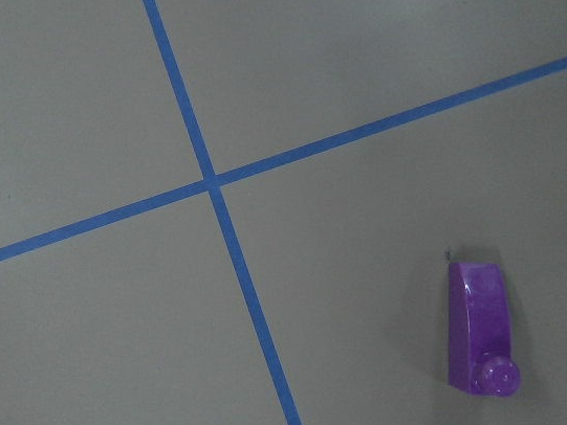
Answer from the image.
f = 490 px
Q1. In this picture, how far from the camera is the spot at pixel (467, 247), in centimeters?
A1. Roughly 39.8 cm.

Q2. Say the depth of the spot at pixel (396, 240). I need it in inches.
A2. The camera is 15.6 in from the spot at pixel (396, 240).

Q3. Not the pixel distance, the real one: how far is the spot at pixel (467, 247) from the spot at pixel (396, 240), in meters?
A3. Roughly 0.058 m in a straight line.

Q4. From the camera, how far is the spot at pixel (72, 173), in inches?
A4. 15.5 in.

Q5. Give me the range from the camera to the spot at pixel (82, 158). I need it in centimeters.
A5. Somewhere near 39.6 cm.

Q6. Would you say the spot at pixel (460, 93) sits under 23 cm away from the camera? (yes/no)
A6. No

